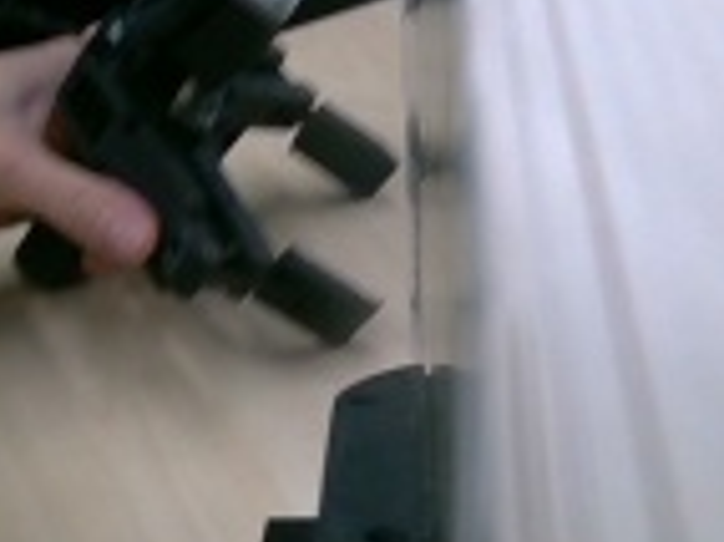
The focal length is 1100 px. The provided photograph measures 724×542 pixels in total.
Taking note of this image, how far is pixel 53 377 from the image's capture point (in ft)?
1.319

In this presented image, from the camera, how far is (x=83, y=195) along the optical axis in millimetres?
372

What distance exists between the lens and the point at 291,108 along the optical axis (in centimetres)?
44.3

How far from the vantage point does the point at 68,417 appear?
0.382m

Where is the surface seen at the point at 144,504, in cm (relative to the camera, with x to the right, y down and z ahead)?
(-6.8, 7.4, 34.3)

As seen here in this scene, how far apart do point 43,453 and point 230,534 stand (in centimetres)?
8.1

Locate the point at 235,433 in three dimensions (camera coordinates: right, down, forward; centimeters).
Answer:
(-4.2, 5.4, 36.4)

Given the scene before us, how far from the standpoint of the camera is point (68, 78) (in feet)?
1.224

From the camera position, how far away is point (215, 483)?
34.6cm

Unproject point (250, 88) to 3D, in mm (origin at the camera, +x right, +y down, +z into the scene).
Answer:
(-41, -68, 428)

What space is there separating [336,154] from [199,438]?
0.468 feet

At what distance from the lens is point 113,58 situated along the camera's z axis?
1.205 feet

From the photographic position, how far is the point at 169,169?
366mm

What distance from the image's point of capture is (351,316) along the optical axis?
37.7 cm
